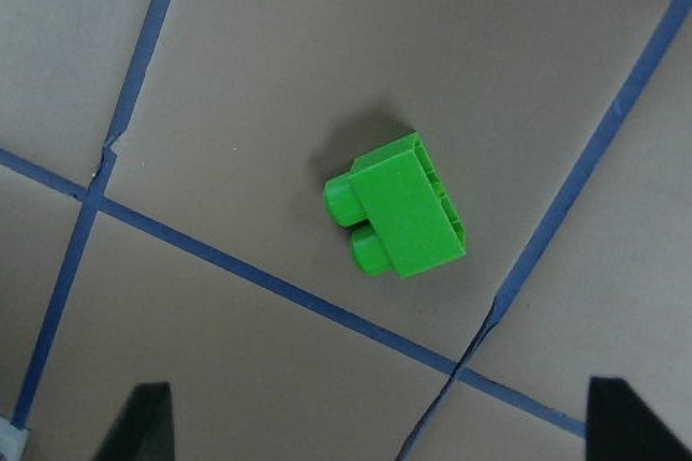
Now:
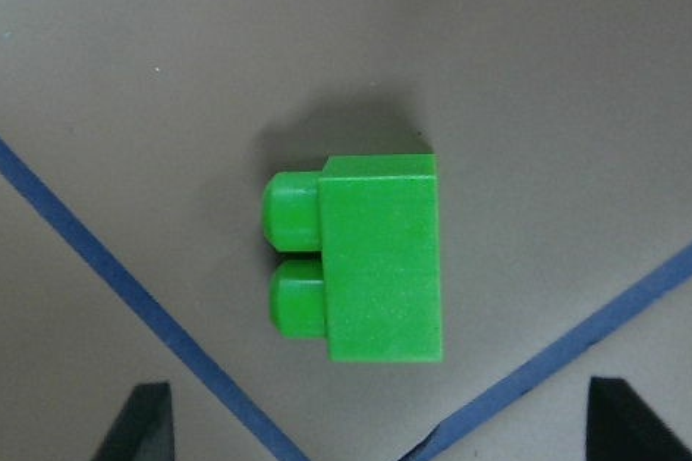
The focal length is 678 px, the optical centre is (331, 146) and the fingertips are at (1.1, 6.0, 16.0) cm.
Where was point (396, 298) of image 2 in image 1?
[421, 228]
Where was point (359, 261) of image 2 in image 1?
[390, 215]
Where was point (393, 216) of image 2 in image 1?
[399, 181]
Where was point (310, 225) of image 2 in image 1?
[355, 205]
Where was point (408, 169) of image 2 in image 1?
[397, 150]
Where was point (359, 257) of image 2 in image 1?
[390, 213]
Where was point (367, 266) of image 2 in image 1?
[396, 216]
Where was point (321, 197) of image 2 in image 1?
[354, 187]
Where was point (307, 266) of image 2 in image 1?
[365, 230]
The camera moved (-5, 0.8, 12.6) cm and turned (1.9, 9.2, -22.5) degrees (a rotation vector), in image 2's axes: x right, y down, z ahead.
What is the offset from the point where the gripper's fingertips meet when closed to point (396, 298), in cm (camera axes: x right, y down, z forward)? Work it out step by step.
Same point in image 1: (421, 228)
Lens distortion: small
Without the rotation = (421, 228) rotated by (-1.9, -9.2, 22.5) degrees = (272, 257)
Parallax in x = 272 − 396 = -124 px
Pixels from centre = 272 − 331 = -59 px
Depth = (focal length × move right − pixels from centre × move ahead) / parallax = (678 × (-5) − (-59) × 12.6) / (-124) = (-3390 − (-743.4)) / (-124) = -2646.6 / (-124) = 21.3 cm
Right of the camera = (x − centre x) × depth / focal length = (396 − 331) × 21.3 / 678 = 2.0 cm
Down from the camera = (y − centre y) × depth / focal length = (298 − 146) × 21.3 / 678 = 4.8 cm
From the fingertips = (right, down, depth) − fingertips = (2.0, 4.8, 21.3) − (1.1, 6.0, 16.0) = (0.9, -1.2, 5.3) cm
Between the fingers? no
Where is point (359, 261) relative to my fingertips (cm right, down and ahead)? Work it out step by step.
Same point in image 1: (390, 215)
Lens distortion: small
Without the rotation = (390, 215) rotated by (-1.9, -9.2, 22.5) degrees = (248, 234)
Parallax in x = 248 − 359 = -111 px
Pixels from centre = 248 − 331 = -83 px
Depth = (focal length × move right − pixels from centre × move ahead) / parallax = (678 × (-5) − (-83) × 12.6) / (-111) = (-3390 − (-1045.8)) / (-111) = -2344.2 / (-111) = 21.1 cm
Right of the camera = (x − centre x) × depth / focal length = (359 − 331) × 21.1 / 678 = 0.9 cm
Down from the camera = (y − centre y) × depth / focal length = (261 − 146) × 21.1 / 678 = 3.6 cm
From the fingertips = (right, down, depth) − fingertips = (0.9, 3.6, 21.1) − (1.1, 6.0, 16.0) = (-0.2, -2.4, 5.1) cm
Between the fingers? no
